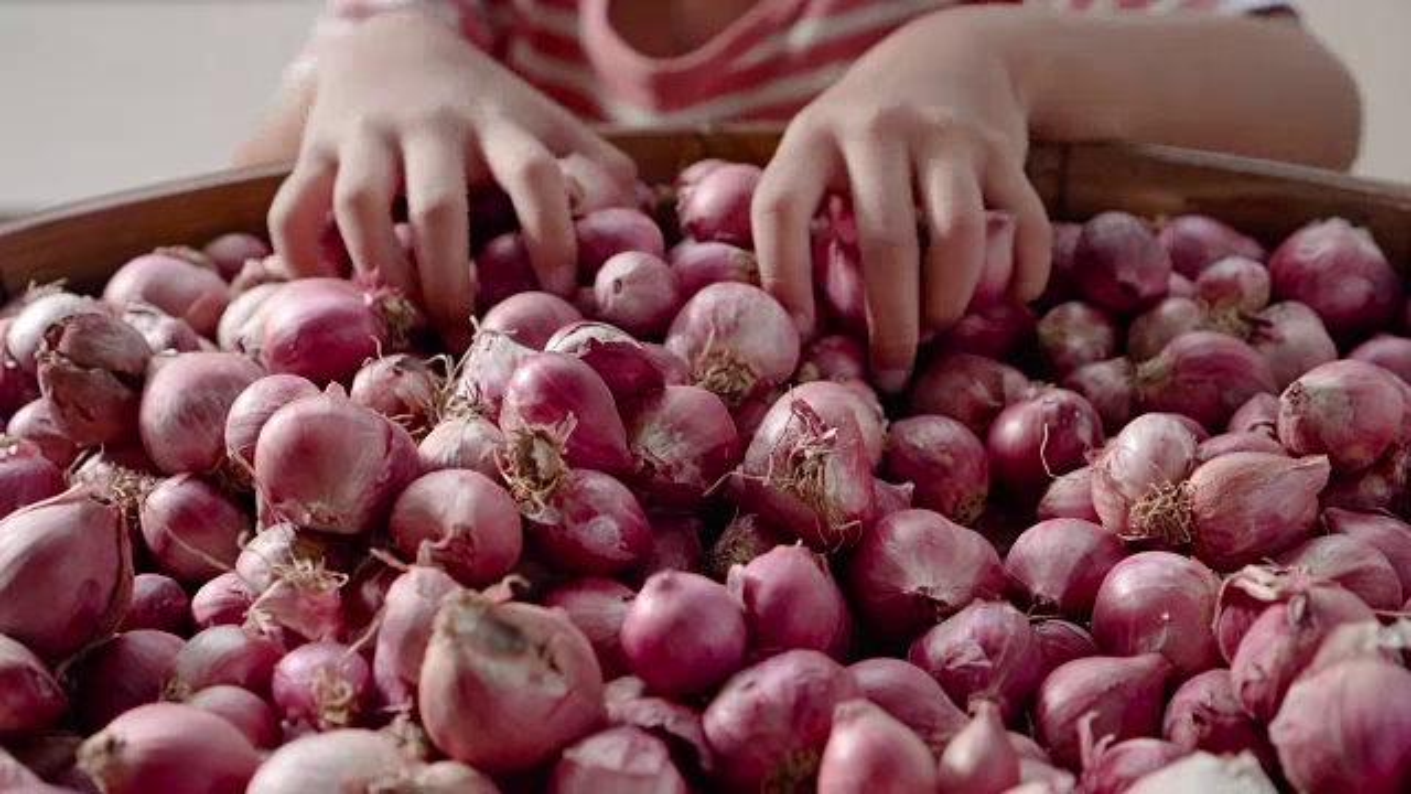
Question: Looking at the picture, what's the actual width of the red onion at [508, 684]?
Answer: About 0.036 m.

